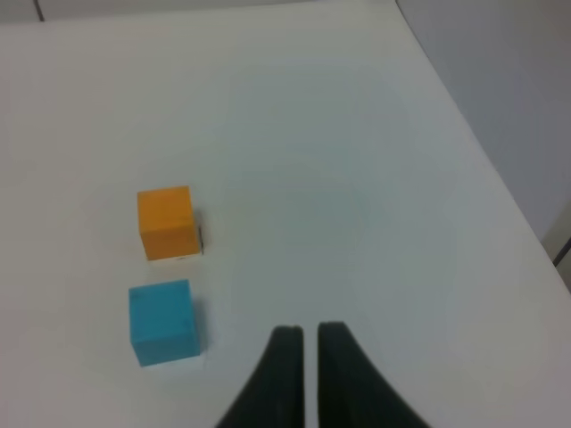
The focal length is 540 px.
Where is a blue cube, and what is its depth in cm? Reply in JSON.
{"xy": [161, 314], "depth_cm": 36.5}
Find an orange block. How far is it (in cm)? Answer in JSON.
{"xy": [167, 227], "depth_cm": 41.0}
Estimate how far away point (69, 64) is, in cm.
59.8
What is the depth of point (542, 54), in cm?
42.7
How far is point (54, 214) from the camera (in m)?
0.46
